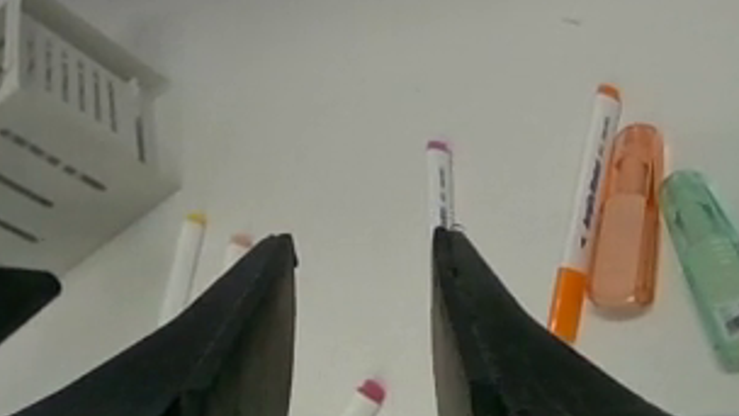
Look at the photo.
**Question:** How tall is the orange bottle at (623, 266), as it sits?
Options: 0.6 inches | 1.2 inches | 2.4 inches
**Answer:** 0.6 inches

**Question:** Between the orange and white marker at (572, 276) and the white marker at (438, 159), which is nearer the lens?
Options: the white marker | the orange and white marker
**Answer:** the orange and white marker

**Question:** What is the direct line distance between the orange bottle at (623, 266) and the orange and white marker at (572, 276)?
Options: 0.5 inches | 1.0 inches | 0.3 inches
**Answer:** 1.0 inches

